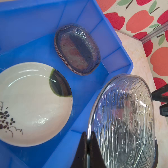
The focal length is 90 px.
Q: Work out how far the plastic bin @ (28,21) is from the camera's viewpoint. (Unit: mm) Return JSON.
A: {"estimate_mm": 177}
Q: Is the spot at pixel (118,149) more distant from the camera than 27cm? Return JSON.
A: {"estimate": false}
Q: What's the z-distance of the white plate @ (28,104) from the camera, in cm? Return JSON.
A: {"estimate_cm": 19.6}
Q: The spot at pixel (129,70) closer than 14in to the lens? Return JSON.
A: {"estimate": true}
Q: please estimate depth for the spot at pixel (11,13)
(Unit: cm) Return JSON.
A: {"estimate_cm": 14.2}
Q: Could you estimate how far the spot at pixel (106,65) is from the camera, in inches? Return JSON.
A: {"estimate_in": 14.0}
